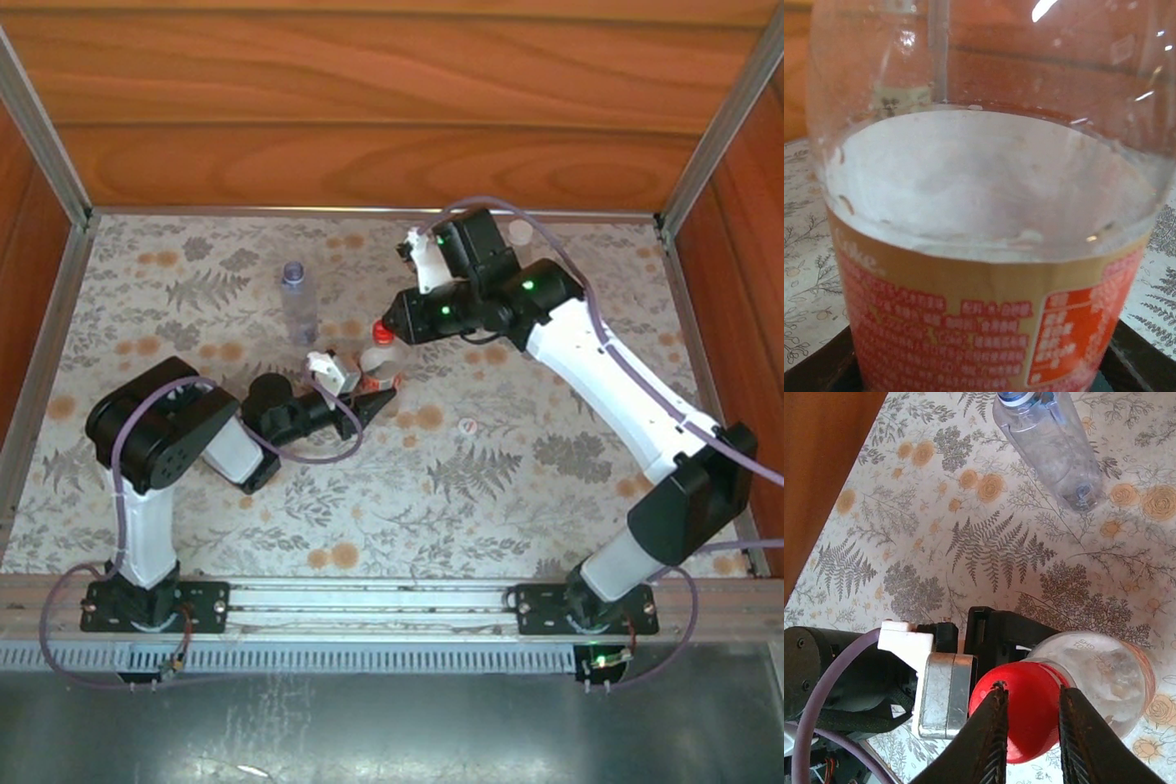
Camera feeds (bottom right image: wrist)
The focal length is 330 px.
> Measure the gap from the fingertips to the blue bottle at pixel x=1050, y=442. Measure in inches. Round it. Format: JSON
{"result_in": 8}
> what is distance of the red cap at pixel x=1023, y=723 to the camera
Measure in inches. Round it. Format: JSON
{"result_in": 4}
